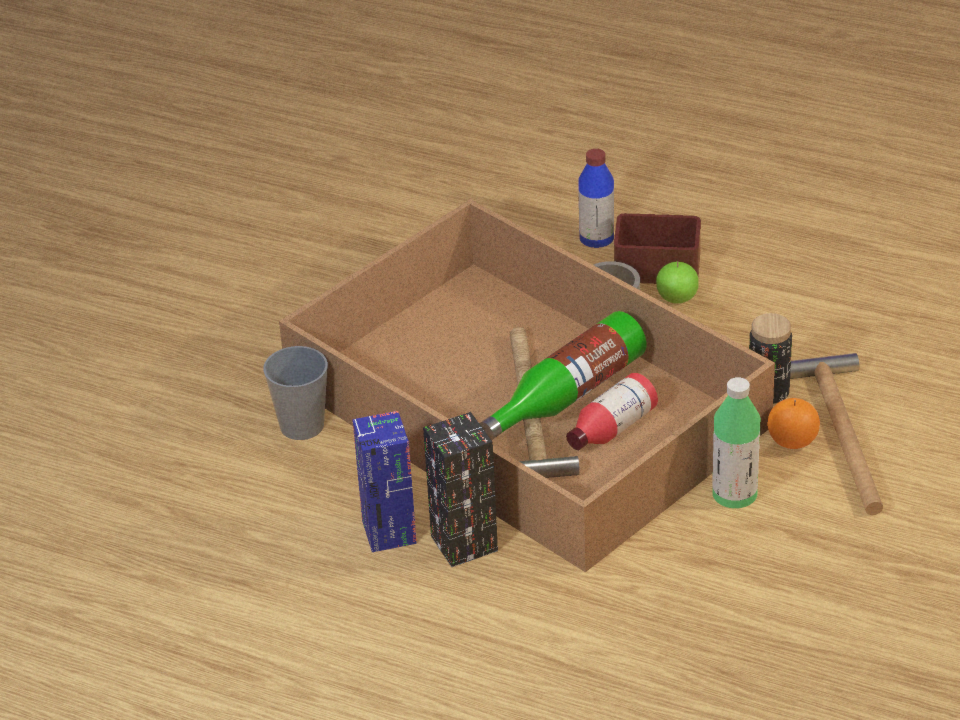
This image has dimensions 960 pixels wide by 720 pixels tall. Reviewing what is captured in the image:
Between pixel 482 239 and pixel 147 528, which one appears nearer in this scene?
pixel 147 528

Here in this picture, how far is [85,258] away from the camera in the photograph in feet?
13.236

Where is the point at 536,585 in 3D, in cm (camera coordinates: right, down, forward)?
(7.6, 30.4, 342.6)

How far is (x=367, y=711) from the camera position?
326.2 cm

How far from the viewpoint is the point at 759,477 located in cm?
357.5

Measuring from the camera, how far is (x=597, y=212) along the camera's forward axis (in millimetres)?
3958

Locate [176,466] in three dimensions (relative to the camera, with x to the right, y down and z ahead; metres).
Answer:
(-0.435, 0.153, 3.642)

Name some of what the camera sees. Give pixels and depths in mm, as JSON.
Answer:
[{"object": "box", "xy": [385, 481], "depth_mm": 3412}, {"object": "bottle", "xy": [613, 411], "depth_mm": 3609}]

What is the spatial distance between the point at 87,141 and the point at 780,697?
5.505ft

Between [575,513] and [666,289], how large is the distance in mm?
581

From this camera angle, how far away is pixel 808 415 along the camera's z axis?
357.9cm

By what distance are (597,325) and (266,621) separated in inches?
26.84

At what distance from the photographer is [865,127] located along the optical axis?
4.228 metres

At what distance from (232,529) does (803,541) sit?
79.0cm

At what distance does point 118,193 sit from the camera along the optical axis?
4168 millimetres

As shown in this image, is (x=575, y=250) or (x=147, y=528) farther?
(x=575, y=250)

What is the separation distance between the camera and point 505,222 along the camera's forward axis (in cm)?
386.2
